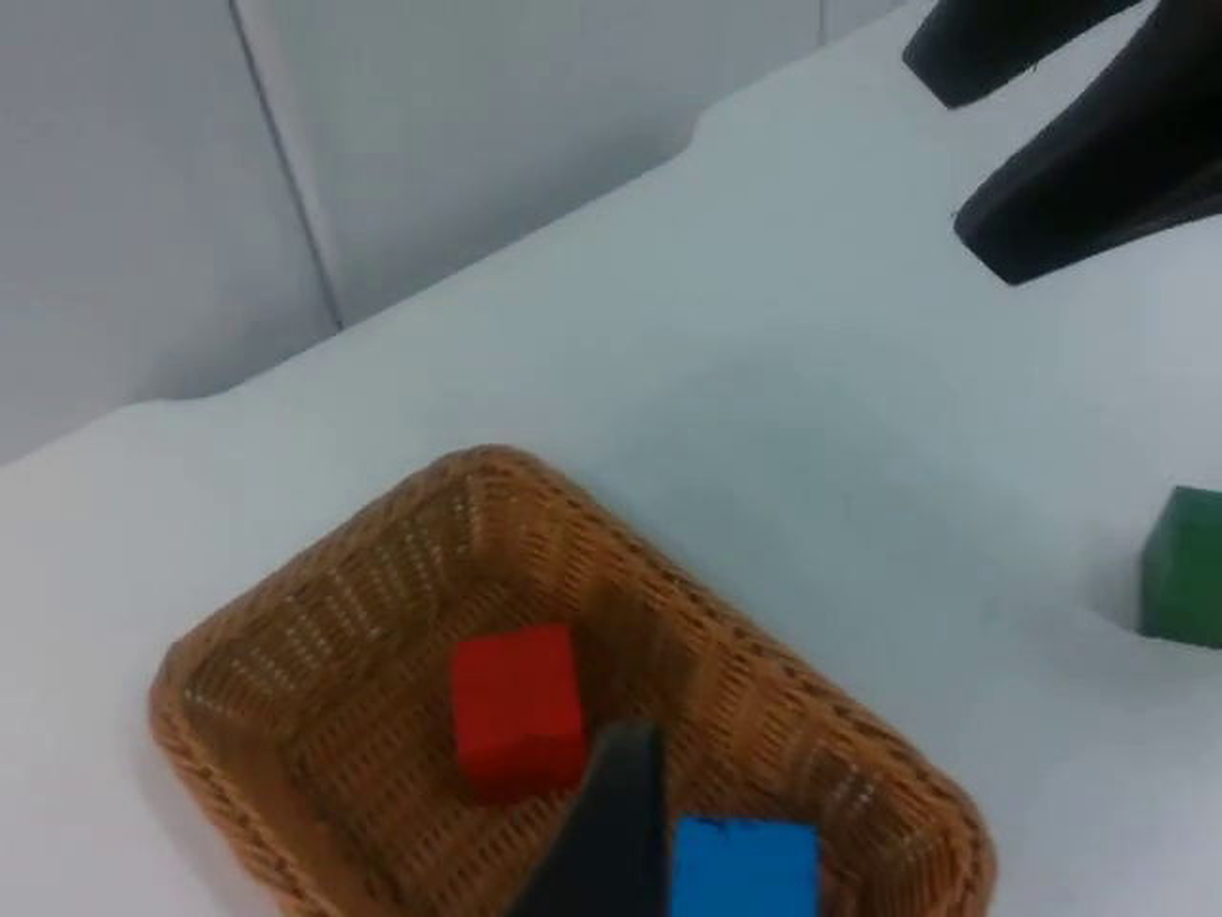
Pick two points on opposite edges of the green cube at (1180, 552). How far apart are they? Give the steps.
Actual span ≈ 6.7 cm
Edges: (1180, 488), (1180, 640)
Apparent span = 640 - 488 = 152 px
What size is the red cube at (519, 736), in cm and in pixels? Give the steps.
Actual span ≈ 6.6 cm
Edges: (505, 634), (528, 795)
Apparent span = √((528 - 505)² + (795 - 634)²) = 163 px
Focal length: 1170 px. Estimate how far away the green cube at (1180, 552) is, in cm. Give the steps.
Depth = focal length × actual span / apparent span = 1170 × 6.7 / 152 = 51.6 cm
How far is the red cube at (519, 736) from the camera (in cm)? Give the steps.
Depth = focal length × actual span / apparent span = 1170 × 6.6 / 163 = 47.4 cm
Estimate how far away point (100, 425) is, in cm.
64.9
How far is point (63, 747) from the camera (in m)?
0.52
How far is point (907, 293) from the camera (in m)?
0.68
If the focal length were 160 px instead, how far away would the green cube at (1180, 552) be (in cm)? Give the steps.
Depth = focal length × actual span / apparent span = 160 × 6.7 / 152 = 7.1 cm
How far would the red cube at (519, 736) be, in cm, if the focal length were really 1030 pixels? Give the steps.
Depth = focal length × actual span / apparent span = 1030 × 6.6 / 163 = 41.7 cm
